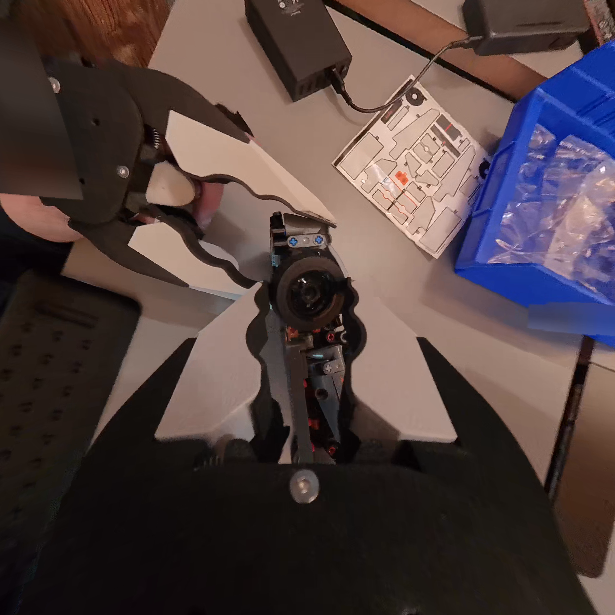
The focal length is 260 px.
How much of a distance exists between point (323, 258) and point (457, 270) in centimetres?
22.5

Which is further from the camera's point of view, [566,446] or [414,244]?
[566,446]

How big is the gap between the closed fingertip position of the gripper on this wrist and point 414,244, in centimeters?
20.0

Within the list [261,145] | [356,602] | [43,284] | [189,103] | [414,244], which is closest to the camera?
[356,602]

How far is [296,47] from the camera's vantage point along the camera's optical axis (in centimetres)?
25.7

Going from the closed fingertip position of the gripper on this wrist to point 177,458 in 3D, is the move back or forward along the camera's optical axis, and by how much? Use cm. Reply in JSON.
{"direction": "back", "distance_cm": 9.5}

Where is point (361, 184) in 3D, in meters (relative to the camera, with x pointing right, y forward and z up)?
(0.060, 0.290, 0.139)

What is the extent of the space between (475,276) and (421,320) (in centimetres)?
7.3

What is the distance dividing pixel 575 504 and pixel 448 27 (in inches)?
22.64

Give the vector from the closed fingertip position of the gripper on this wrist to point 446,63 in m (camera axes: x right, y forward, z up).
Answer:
(0.172, 0.168, 0.288)

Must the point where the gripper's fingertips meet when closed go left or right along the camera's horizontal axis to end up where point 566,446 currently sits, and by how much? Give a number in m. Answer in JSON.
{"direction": "right", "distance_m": 0.321}

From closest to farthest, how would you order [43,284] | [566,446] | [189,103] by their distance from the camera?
[189,103], [43,284], [566,446]

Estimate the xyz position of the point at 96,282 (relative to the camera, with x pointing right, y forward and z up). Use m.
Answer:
(-0.204, 0.250, 0.025)

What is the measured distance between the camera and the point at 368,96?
11.59 inches

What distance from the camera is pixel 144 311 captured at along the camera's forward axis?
0.256m

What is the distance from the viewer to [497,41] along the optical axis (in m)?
0.262

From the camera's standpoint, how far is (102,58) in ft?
1.159

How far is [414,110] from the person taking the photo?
0.985ft

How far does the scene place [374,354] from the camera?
0.085 meters

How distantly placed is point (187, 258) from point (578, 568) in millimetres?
561

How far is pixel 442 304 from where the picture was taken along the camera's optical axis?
302mm

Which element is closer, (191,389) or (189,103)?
(191,389)

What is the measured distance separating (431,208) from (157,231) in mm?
288

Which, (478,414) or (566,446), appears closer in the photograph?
(478,414)

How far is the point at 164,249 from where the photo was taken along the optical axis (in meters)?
0.155

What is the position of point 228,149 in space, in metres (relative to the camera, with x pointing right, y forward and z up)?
(-0.042, 0.137, 0.084)

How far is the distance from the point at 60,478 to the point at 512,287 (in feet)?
1.535
